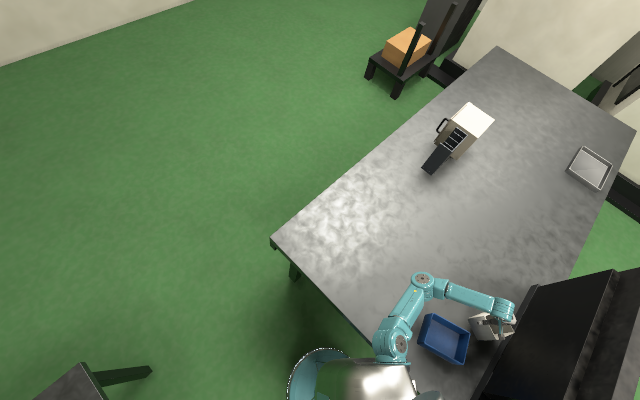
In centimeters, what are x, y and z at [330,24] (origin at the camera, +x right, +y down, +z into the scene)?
(14.0, -233.7, 377.2)

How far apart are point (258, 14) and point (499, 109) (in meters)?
3.166

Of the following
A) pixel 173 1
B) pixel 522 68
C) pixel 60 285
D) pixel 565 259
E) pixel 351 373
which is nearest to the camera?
pixel 351 373

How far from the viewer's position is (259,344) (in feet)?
6.353

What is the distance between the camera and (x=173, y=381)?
178.1 centimetres

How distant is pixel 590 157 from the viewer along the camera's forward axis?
1.957 metres

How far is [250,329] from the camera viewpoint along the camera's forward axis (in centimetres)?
197.2

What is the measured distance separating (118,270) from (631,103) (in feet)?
14.650

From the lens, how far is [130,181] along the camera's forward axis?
2.368m

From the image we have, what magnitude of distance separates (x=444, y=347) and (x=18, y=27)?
4311mm

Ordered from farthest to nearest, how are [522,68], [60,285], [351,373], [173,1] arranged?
[173,1], [522,68], [60,285], [351,373]

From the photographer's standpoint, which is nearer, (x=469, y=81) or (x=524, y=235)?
(x=524, y=235)

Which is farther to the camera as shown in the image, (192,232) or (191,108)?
(191,108)

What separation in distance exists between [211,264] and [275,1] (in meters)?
3.628

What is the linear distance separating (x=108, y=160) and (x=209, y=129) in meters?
0.876

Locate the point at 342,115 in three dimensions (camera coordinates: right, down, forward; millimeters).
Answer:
(241, -904, 3031)

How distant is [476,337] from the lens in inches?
51.28

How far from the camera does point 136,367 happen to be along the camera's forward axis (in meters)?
1.642

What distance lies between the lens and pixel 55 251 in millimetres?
2043

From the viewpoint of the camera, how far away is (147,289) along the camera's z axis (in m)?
2.005

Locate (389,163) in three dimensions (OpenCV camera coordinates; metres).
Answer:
(0.421, -0.221, 1.716)

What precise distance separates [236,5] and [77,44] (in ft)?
6.115

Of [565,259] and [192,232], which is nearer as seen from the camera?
[565,259]
